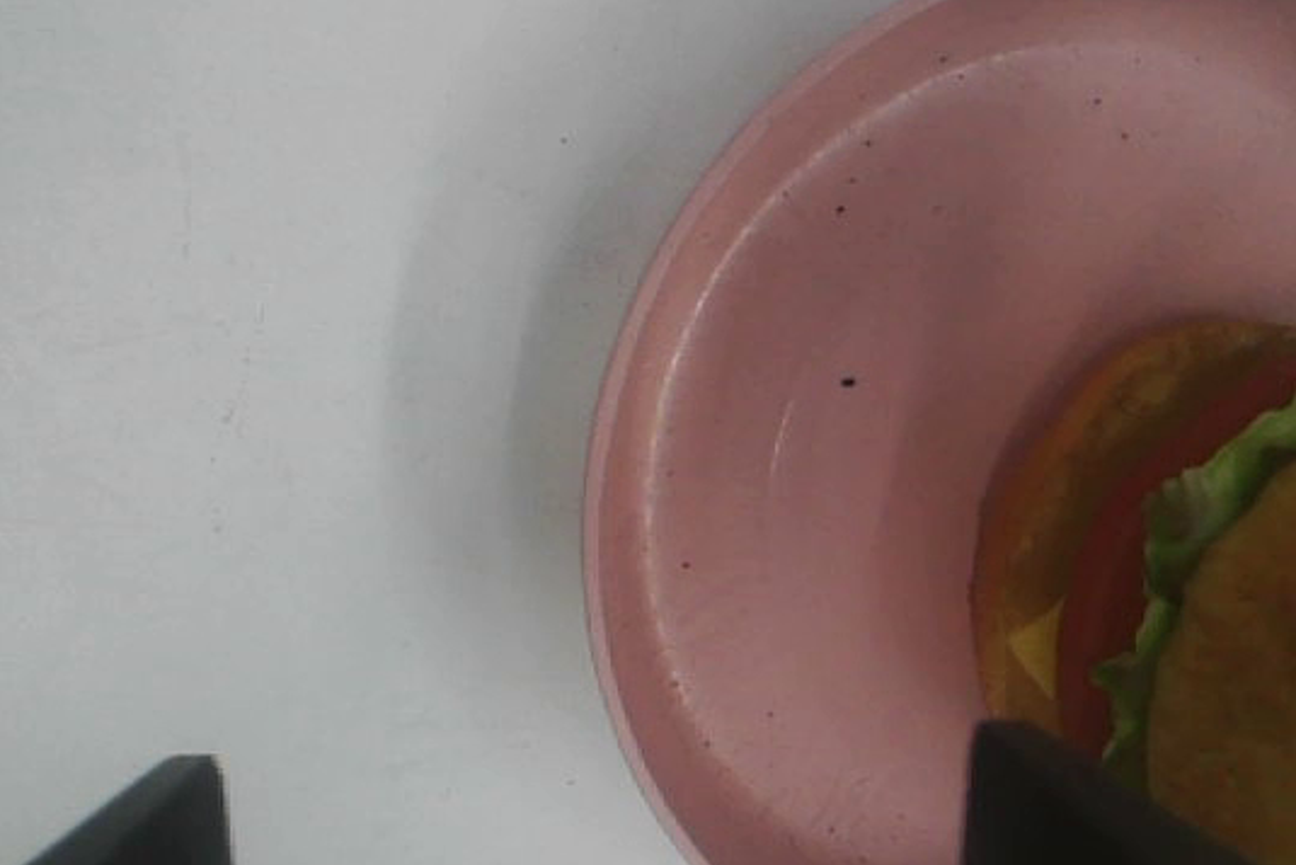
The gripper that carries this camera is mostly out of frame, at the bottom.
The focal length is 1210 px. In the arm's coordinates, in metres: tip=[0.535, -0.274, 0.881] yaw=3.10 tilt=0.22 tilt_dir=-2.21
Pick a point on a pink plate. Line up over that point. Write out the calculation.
Pink plate: pixel (822, 531)
Where the gripper would land: (498, 581)
Offset right in the picture ≈ 0.064 m
Offset up in the picture ≈ 0.007 m
Picture right, in the arm's axes = (cos(yaw), sin(yaw)) = (cos(3.10), sin(3.10)) = (-0.999, 0.042)
Picture up, in the arm's axes = (-sin(yaw), cos(yaw)) = (-0.042, -0.999)
Move = offset right · picture right + offset up · picture up = 0.064 · (-0.999, 0.042) + 0.007 · (-0.042, -0.999) = (-0.064, -0.004) m
Goal = tip + move = (0.535, -0.274) + (-0.064, -0.004) = (0.471, -0.278) m
Length of the move = √((-0.064)² + (-0.004)²) = 0.064 m
Lined up before moving (within 0.02 m)? 0.064 ≥ 0.02, so no
